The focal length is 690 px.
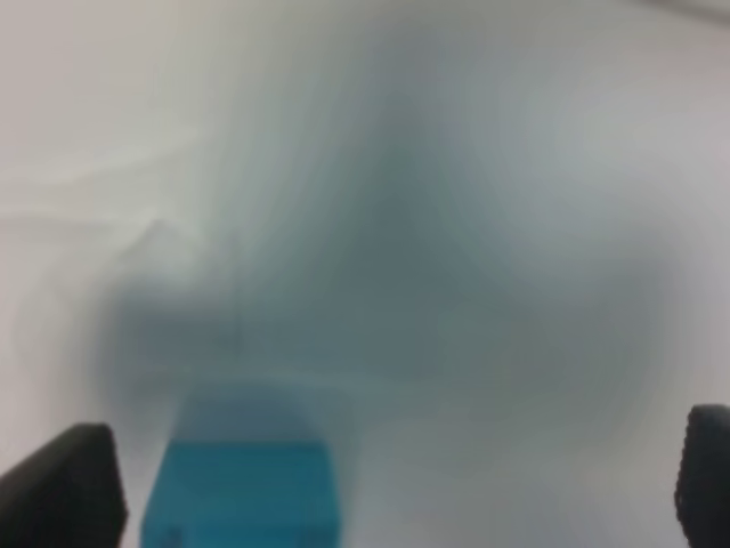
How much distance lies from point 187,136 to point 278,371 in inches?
2.34

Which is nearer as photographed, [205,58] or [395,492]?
[205,58]

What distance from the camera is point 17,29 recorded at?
151 mm

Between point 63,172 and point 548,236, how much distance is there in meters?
0.12

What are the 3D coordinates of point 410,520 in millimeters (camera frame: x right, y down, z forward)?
(11, 63, 181)

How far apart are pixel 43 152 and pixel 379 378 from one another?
93 mm

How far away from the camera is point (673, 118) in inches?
6.82

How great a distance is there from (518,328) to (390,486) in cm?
5.2

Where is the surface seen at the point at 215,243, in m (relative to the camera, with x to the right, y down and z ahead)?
(-0.036, -0.007, 0.163)

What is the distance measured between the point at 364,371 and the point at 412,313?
19 millimetres

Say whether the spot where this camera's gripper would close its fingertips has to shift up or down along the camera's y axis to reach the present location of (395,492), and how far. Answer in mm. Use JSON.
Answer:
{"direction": "down", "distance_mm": 26}

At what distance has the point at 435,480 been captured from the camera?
0.592 ft

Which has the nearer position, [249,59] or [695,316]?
[249,59]

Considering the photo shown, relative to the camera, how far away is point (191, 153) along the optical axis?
15.9 centimetres

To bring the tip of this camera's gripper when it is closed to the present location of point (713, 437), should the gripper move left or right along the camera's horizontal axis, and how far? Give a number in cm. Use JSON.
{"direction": "right", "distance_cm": 5.0}

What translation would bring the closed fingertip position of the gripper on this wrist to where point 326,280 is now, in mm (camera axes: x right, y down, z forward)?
(-12, -29, 48)

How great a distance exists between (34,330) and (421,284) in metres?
0.09

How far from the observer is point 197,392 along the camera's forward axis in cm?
16.9

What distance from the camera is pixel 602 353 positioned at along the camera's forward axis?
0.18m

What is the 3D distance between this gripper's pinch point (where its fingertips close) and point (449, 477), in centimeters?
6.8

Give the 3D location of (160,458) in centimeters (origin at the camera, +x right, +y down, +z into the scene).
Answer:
(-5.0, 4.4, 16.9)

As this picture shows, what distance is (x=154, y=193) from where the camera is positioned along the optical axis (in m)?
0.16

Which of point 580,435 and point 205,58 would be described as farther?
point 580,435

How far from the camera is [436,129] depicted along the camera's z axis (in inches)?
6.48

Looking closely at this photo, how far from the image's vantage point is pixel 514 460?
18.3 cm
